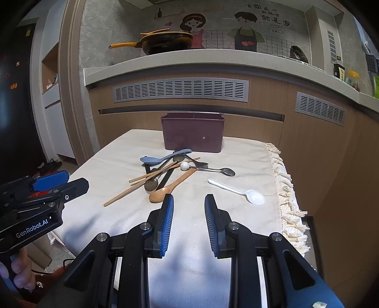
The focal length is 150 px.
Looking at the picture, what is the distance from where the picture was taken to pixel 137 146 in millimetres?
491

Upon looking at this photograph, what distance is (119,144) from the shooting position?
20.34 inches

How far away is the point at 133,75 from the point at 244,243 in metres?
0.673

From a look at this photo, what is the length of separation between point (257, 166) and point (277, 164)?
0.231ft

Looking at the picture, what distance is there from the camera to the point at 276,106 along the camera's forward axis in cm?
43.8

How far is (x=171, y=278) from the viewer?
0.485ft

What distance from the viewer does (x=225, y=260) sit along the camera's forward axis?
6.69 inches

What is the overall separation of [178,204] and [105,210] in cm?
15.2

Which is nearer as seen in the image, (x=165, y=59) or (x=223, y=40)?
(x=165, y=59)

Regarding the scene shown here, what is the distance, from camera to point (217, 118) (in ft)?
1.492

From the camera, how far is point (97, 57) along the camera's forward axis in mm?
566

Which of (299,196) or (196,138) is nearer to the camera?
(196,138)

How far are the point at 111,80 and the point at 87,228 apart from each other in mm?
651

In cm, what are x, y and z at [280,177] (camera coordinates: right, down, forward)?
(23.1, 4.1, 31.5)

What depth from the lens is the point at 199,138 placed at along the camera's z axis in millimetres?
426

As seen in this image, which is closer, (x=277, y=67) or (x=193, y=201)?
(x=193, y=201)

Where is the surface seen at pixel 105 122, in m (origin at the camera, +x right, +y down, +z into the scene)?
(-0.458, -0.208, 0.686)
